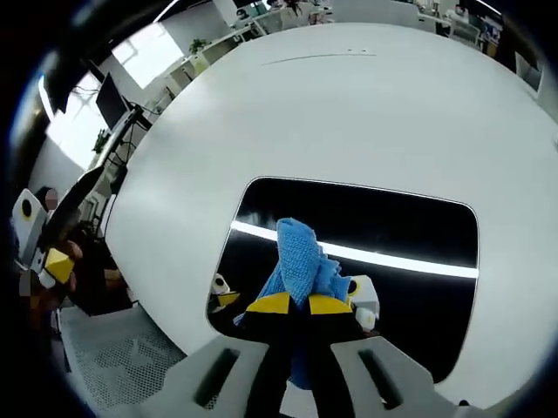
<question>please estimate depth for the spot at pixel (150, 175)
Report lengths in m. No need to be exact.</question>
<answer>0.31m</answer>
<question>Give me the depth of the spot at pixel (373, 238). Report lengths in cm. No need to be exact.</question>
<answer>13cm</answer>
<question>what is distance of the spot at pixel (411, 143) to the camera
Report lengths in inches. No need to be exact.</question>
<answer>6in</answer>
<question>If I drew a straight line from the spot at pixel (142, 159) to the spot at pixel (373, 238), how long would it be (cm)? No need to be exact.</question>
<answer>57cm</answer>
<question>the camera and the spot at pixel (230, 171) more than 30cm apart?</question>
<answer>No</answer>
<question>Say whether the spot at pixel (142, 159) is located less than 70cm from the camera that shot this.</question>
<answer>Yes</answer>
